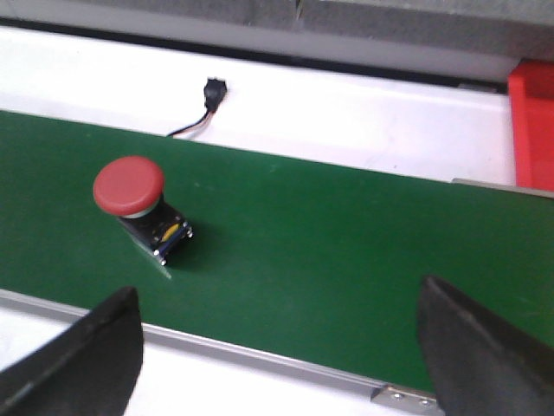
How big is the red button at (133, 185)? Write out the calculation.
True size ≈ 3.5 cm
Edge pixels: (93, 185), (163, 185)
Apparent size = 163 - 93 = 70 px
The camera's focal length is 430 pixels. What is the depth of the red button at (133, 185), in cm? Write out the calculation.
Depth = focal length × true size / apparent size = 430 × 3.5 / 70 = 21.5 cm
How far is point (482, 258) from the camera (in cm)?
28.3
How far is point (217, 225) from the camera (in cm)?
30.4
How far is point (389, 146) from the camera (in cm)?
41.9
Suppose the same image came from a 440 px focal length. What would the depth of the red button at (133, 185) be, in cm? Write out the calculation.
Depth = focal length × true size / apparent size = 440 × 3.5 / 70 = 22.0 cm
